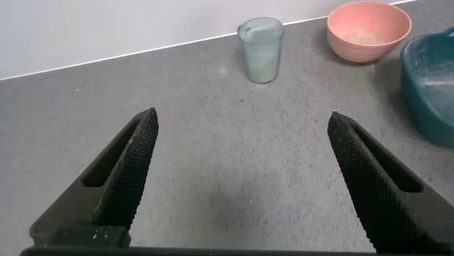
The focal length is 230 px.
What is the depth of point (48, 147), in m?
0.502
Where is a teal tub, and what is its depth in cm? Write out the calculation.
Location: (433, 85)
Edge pixels: (427, 34), (427, 138)
Apparent size = 138 − 34 = 104 px
Actual size ≈ 17.6 cm
Distance from the camera = focal length × actual size / apparent size = 230 × 17.6 / 104 = 38.9 cm
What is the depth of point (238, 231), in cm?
34.1
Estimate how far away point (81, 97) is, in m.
0.578
